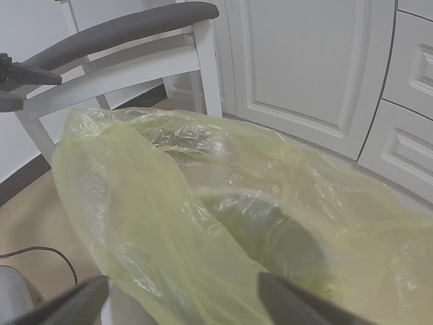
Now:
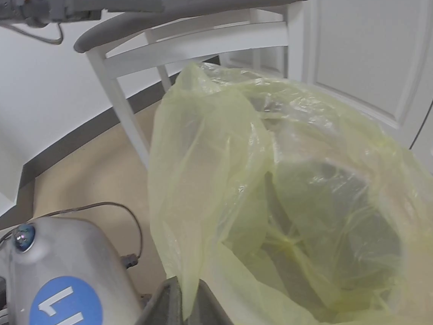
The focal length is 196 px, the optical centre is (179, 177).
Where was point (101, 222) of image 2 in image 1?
[47, 263]
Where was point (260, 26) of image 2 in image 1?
[170, 52]
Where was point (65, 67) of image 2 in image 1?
hidden
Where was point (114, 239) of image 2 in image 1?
[60, 280]
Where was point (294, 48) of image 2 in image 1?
[205, 71]
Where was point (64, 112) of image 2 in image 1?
[12, 149]
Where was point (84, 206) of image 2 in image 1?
[32, 247]
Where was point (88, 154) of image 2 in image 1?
[37, 191]
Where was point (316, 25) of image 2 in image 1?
[248, 44]
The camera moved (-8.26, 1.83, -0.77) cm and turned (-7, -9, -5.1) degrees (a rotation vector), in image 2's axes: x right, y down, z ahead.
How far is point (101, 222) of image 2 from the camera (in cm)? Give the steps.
Match in image 1: (47, 263)
Lens distortion: too large to triangulate
Depth ≈ 57.4 cm
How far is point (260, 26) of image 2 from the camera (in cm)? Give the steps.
Match in image 1: (170, 52)
Lens distortion: too large to triangulate
Depth ≈ 24.0 cm
